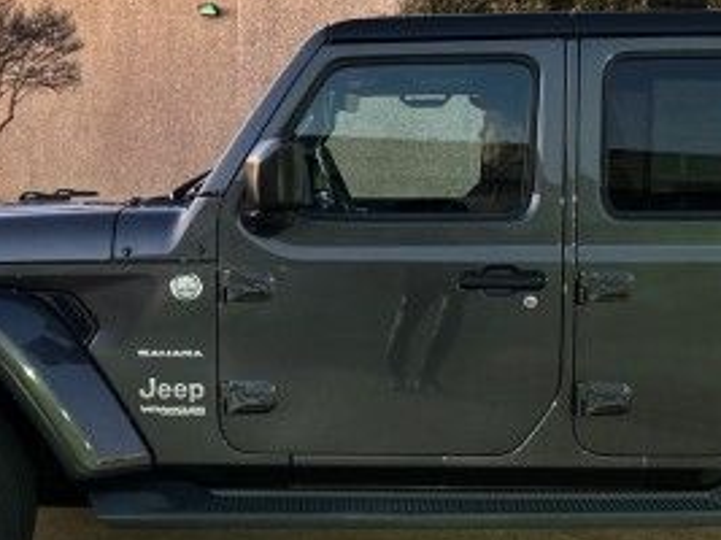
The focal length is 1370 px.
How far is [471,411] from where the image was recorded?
4183 mm

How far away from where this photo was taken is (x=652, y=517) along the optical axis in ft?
13.4

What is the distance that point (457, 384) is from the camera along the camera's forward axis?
417 centimetres

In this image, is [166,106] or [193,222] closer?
[193,222]

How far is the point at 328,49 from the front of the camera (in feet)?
14.1

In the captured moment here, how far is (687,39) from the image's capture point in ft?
13.8

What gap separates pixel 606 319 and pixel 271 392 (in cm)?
105

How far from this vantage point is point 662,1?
14.9 m

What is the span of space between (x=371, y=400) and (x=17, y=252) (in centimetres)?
119

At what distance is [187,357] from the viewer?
4221 mm

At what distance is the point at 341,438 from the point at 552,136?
1133mm

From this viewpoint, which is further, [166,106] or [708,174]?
[166,106]

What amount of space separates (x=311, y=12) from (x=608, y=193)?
22.6 meters

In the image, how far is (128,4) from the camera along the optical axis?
27.8 meters

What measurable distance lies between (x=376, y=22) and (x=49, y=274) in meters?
1.28

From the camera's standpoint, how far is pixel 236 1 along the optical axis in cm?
2694

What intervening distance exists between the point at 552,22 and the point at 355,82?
638 millimetres

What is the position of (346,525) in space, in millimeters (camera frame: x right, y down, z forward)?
(-40, 776, 4143)

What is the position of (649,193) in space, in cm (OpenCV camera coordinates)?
(89, -24, 418)

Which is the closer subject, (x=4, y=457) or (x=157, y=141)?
(x=4, y=457)

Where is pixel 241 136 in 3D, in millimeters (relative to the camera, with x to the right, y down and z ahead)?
(-366, -412, 4263)
